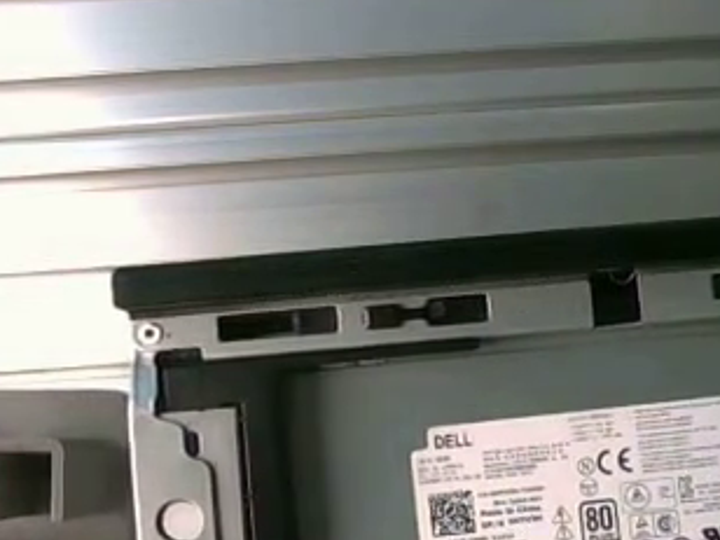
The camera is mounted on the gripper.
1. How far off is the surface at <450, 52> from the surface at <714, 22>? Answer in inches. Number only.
4.3
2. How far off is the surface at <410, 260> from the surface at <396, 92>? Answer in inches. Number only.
7.7
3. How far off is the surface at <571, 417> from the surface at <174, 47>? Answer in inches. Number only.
10.3
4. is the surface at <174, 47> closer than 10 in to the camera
no
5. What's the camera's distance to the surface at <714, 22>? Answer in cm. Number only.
38.4
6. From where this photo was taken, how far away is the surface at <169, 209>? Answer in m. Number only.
0.394
